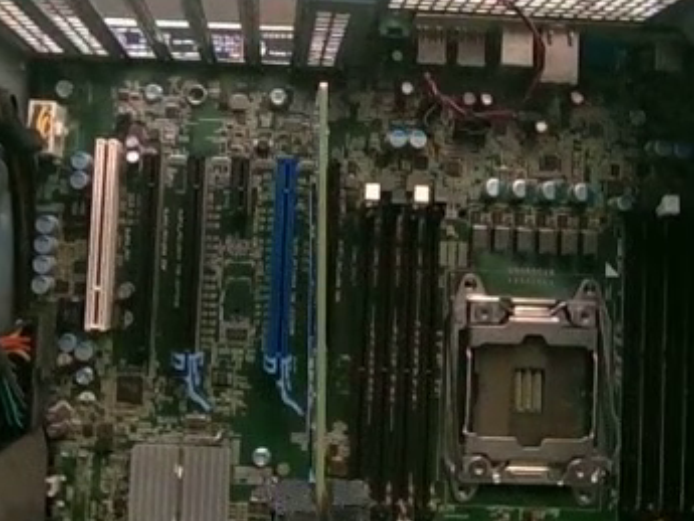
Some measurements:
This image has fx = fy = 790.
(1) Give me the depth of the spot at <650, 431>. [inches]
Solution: Approximately 15.2 in.
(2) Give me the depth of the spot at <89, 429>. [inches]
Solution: Approximately 14.3 in.
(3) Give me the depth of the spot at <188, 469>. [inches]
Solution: Approximately 14.1 in.
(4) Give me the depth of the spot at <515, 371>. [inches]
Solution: Approximately 14.9 in.
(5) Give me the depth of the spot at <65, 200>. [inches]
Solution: Approximately 14.2 in.
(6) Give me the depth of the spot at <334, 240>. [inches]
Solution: Approximately 14.6 in.
